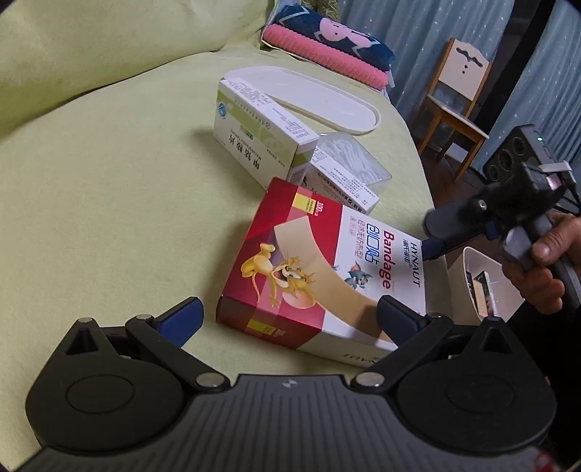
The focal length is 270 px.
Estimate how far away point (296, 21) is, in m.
0.781
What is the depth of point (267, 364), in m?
0.156
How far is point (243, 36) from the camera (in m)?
0.780
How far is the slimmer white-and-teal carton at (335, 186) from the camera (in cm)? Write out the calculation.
True size ≈ 6.8 cm
Endpoints: (309, 165), (369, 213)
Size in the image = √((369 - 309)² + (213 - 165)²) = 77 px
Depth = focal length × true size / size in the image = 270 × 6.8 / 77 = 23.8 cm
